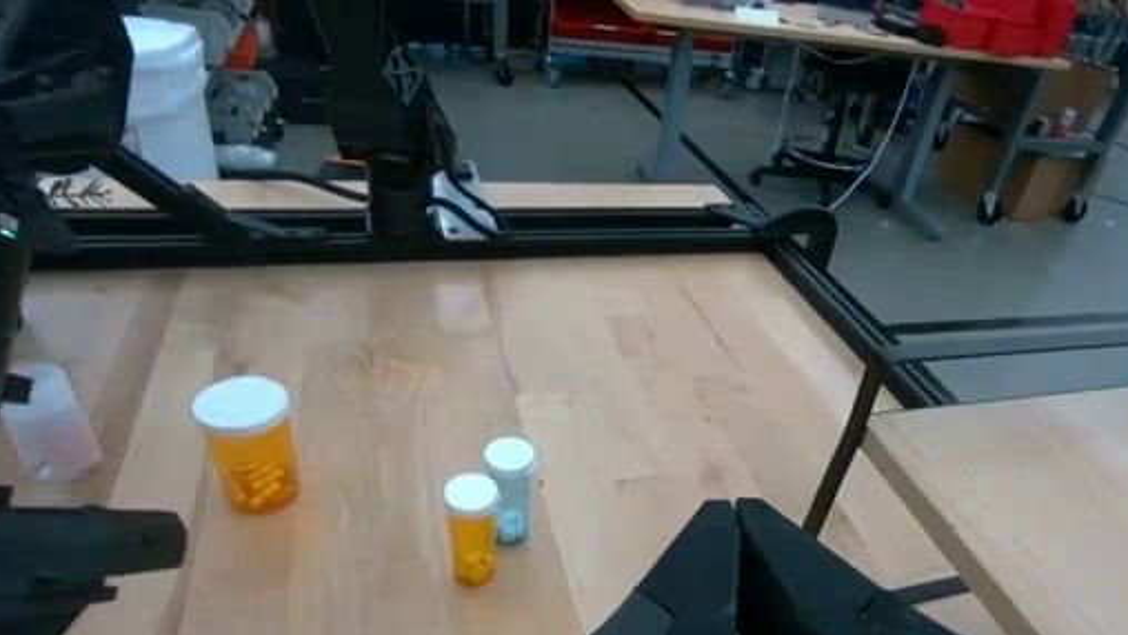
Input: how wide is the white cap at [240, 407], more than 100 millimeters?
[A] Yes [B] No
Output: [B] No
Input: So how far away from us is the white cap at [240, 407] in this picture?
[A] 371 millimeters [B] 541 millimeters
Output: [A] 371 millimeters
